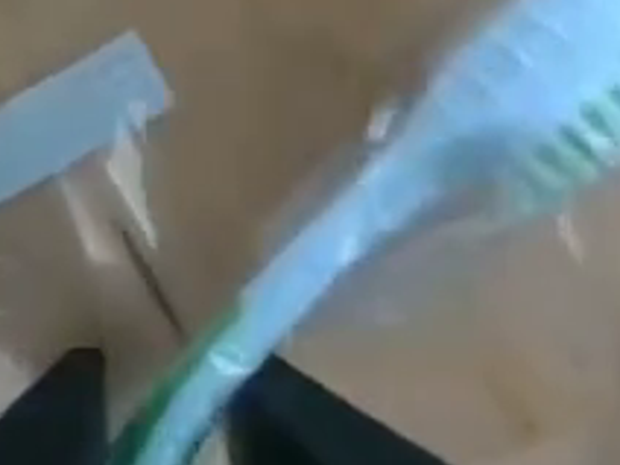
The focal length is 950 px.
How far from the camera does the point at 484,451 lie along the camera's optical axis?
12.6 centimetres

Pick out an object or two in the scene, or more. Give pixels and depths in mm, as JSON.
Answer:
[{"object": "green toothbrush", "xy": [448, 182], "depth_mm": 98}]

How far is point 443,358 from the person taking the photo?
4.53 inches

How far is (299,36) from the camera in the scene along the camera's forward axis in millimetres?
90

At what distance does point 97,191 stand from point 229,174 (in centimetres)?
1.3

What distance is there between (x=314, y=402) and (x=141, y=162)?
2.8 cm

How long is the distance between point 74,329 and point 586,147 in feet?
0.18

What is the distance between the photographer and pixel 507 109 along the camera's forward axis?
3.72 inches

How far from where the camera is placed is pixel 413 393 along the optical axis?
11.7cm

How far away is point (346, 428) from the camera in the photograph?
0.09 meters

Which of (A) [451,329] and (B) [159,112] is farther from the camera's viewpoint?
(A) [451,329]

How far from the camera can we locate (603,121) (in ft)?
0.32

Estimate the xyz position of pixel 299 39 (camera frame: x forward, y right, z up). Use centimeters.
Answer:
(9.0, -0.1, 1.8)

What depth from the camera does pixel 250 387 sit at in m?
0.10

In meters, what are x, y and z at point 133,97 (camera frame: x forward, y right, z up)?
(0.088, -0.017, 0.013)

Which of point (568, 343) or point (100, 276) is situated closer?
point (100, 276)

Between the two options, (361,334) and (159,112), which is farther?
(361,334)

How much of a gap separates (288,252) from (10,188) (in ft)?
0.10
